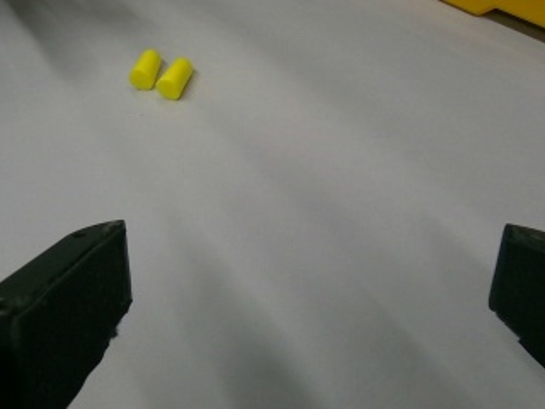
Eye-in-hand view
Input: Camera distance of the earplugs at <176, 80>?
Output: approximately 189 mm
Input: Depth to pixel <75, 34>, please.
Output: approximately 236 mm
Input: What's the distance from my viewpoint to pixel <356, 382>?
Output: approximately 114 mm
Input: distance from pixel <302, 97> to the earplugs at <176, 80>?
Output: approximately 65 mm
